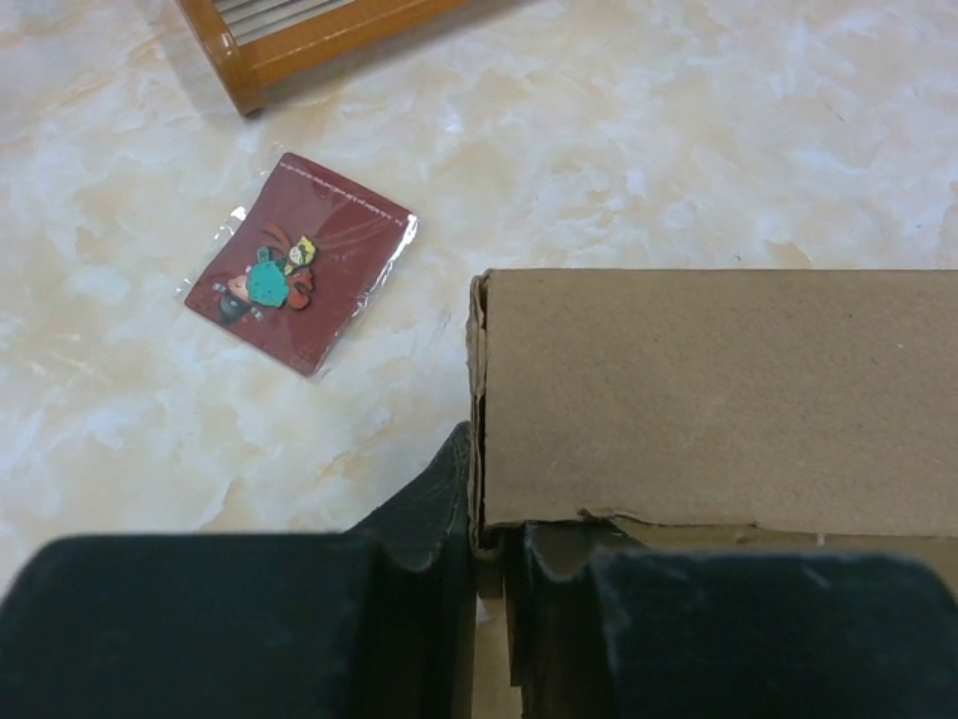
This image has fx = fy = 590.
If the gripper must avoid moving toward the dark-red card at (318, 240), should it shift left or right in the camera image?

right

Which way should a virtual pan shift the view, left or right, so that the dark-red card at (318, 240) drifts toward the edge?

right

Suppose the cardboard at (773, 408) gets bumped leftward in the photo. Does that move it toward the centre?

yes

